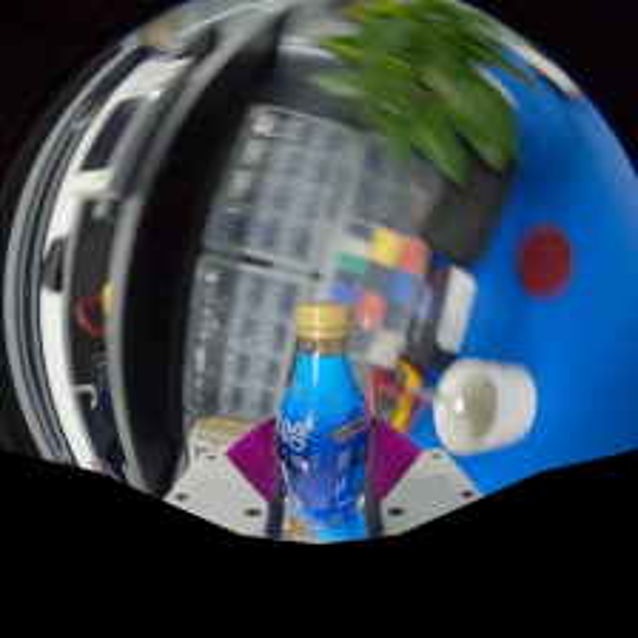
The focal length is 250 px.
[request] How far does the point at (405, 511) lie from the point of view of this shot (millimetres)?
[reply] ~55 millimetres
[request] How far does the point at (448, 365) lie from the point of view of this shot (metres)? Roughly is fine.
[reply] ~0.31 metres
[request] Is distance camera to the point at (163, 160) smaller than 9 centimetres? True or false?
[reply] false
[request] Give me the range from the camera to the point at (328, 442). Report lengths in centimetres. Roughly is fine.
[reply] ~10 centimetres
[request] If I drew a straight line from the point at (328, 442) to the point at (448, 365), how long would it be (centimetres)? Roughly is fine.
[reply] ~28 centimetres
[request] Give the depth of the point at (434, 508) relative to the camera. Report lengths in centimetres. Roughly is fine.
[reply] ~5 centimetres
